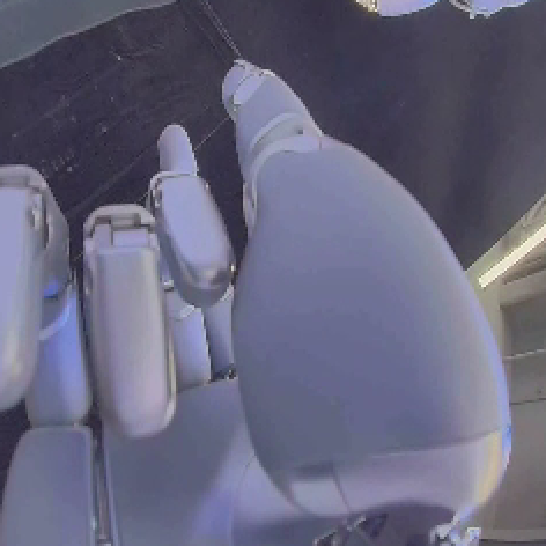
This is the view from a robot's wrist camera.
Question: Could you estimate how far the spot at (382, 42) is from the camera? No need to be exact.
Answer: 27 inches

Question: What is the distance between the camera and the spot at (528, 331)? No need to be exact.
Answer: 85 inches

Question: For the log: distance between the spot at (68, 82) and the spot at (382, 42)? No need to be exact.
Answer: 33 inches

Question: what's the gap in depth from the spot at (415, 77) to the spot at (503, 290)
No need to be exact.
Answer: 69 inches

